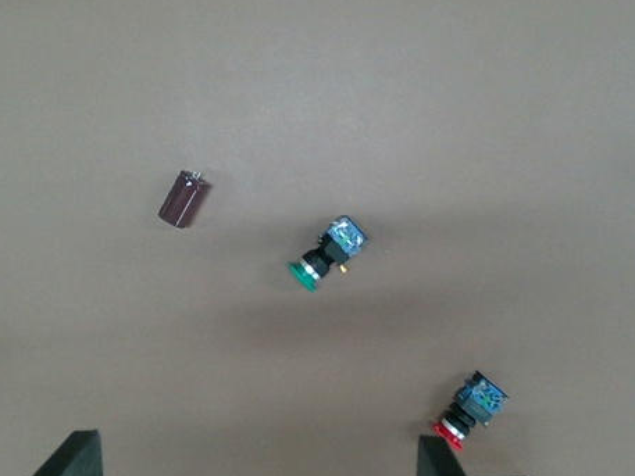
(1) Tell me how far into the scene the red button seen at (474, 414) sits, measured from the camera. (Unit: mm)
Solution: 548 mm
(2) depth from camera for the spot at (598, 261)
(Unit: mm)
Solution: 557 mm
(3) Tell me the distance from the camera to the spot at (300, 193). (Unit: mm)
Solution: 542 mm
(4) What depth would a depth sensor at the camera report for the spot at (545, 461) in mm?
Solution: 585 mm
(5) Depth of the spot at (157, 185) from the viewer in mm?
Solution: 538 mm
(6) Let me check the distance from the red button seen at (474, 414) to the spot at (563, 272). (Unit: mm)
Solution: 172 mm
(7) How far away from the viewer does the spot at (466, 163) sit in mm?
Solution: 541 mm
